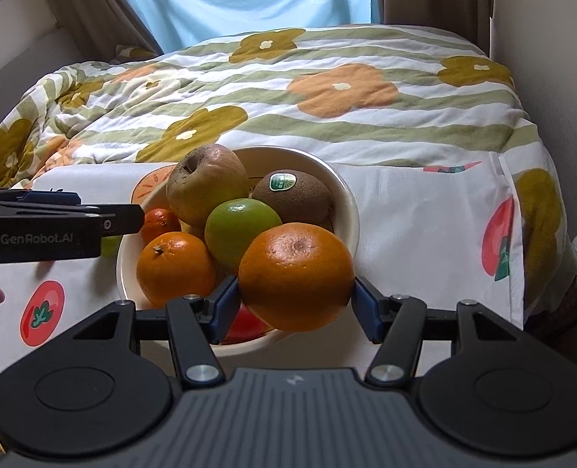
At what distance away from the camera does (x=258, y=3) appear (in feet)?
3.996

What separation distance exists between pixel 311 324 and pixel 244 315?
8.0 centimetres

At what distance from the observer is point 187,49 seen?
1.136 metres

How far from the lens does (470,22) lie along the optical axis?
0.926m

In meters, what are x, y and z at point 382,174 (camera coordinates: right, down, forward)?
(0.091, -0.056, 0.291)

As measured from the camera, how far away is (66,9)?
3.603 feet

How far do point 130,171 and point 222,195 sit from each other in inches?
8.73

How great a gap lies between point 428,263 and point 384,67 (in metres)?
0.753

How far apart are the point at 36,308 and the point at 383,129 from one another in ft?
2.215

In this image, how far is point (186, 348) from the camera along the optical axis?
2.76 inches

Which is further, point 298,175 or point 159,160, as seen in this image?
point 159,160

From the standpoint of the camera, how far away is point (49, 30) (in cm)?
110.4

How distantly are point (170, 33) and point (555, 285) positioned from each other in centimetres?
194.1

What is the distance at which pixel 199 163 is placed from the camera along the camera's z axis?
0.244 m

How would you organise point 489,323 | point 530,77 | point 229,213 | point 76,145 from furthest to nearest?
point 76,145
point 530,77
point 229,213
point 489,323

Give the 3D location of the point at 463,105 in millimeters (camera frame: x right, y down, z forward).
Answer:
(401, -285, 592)

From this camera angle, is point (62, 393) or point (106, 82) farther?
point (106, 82)

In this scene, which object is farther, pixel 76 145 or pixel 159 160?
pixel 76 145

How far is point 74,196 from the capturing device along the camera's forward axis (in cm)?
19.2

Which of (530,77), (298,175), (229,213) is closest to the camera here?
(229,213)

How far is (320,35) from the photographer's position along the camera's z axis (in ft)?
3.106

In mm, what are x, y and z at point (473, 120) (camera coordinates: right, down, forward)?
(395, -234, 553)

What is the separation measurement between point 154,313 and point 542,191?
1.875ft
